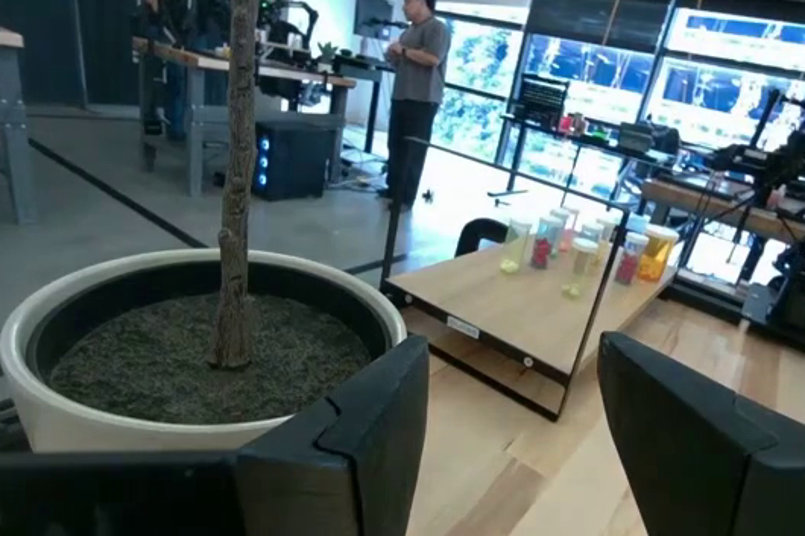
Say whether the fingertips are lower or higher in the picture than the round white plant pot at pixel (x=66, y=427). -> Higher
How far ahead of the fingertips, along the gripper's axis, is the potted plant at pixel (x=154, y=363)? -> Approx. 58 mm
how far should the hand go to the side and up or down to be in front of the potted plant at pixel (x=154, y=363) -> Left: 124 mm, down: 37 mm
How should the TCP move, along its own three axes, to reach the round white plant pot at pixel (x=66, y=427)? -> Left: 118 mm, down: 29 mm, forward: 11 mm
